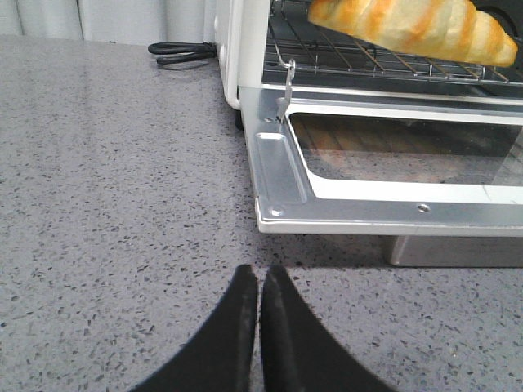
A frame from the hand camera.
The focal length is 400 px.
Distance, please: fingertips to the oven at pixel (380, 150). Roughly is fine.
Close to 0.23 meters.
